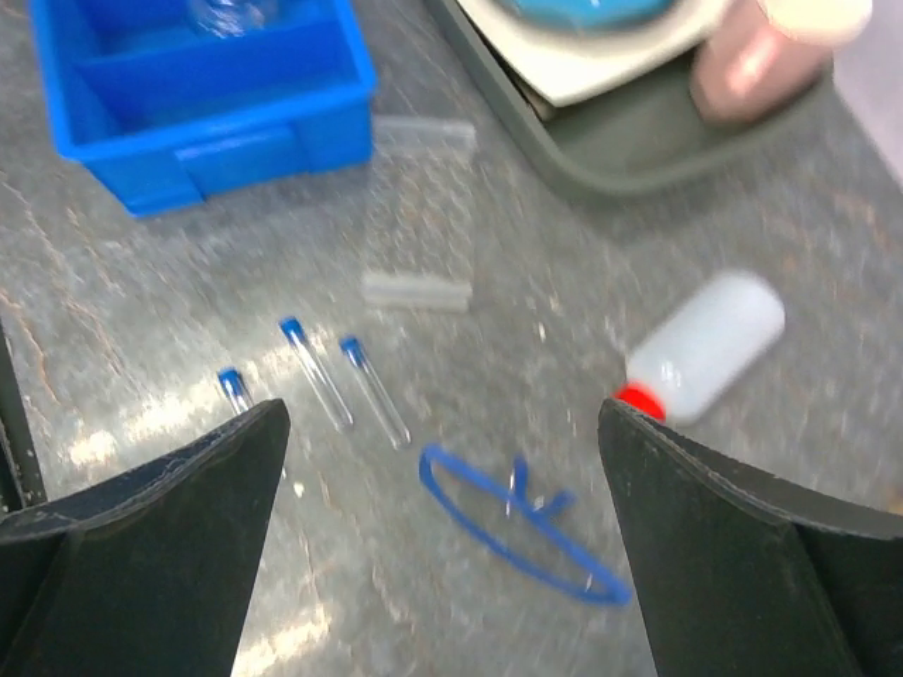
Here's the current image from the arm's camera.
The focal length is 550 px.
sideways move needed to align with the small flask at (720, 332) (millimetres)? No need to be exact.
Right by 183 millimeters.
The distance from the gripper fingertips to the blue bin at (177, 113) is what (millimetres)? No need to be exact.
398 millimeters.
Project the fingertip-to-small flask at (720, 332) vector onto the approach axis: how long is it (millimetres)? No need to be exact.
158 millimeters.
